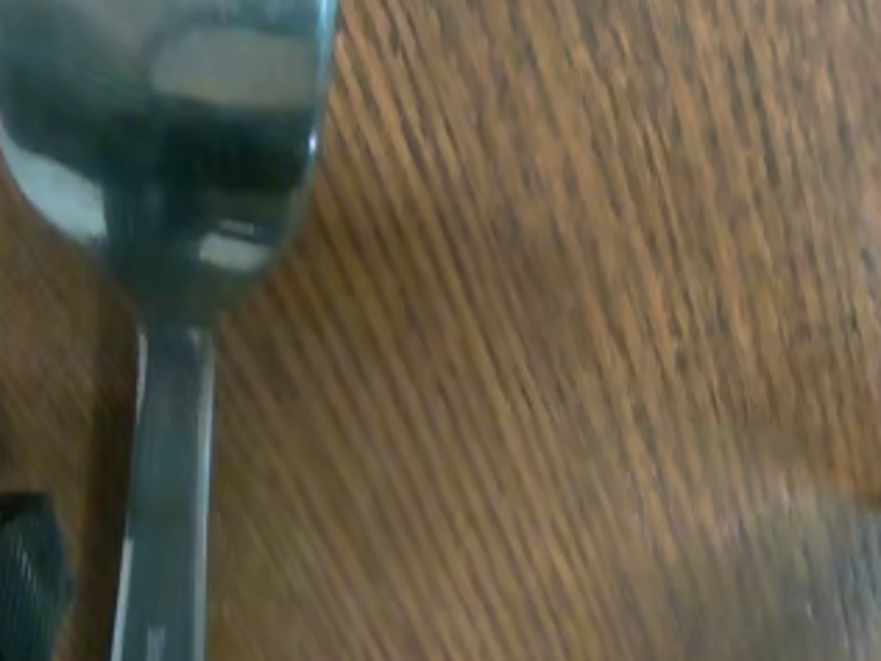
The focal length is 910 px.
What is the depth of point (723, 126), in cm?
8.8
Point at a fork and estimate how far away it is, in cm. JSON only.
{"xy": [163, 4], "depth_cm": 8.0}
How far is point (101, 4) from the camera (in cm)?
8.0
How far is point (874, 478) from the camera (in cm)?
10.2
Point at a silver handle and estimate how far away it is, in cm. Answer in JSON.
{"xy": [163, 603], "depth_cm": 10.7}
